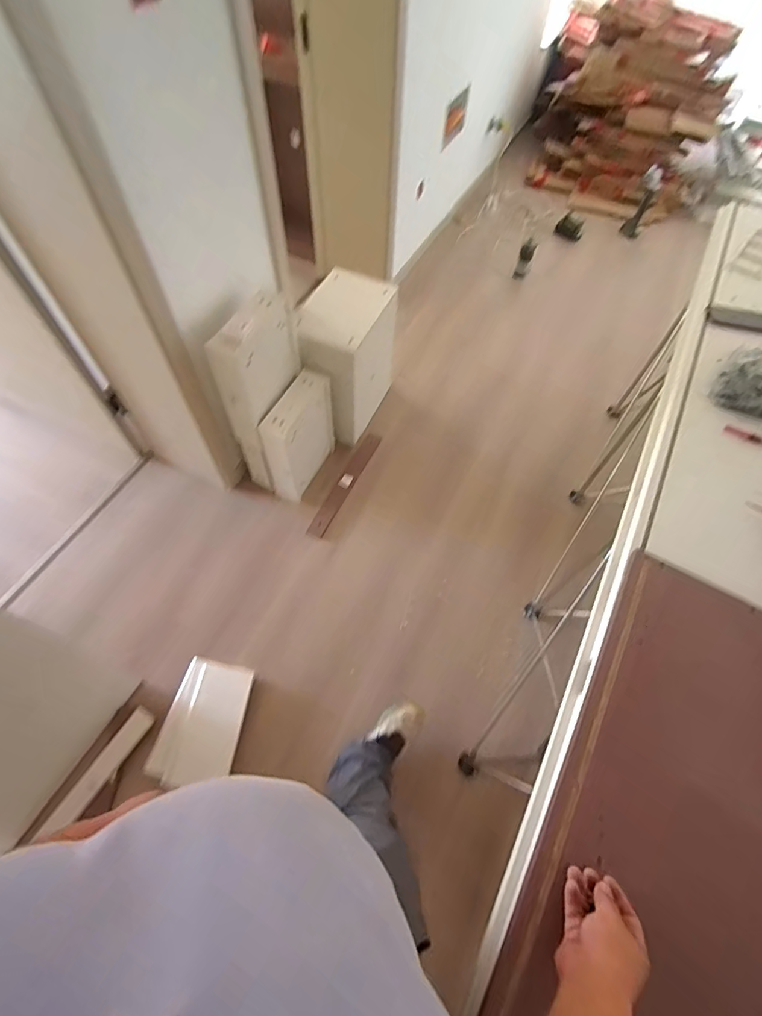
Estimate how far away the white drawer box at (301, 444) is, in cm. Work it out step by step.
Opposite edges: (330, 386), (270, 478)
Physical size ≈ 39.2 cm
Apparent size = √((330 - 270)² + (478 - 386)²) = 110 px
Focal length ≈ 460 px
Depth = focal length × physical size / apparent size = 460 × 39.2 / 110 = 163.9 cm
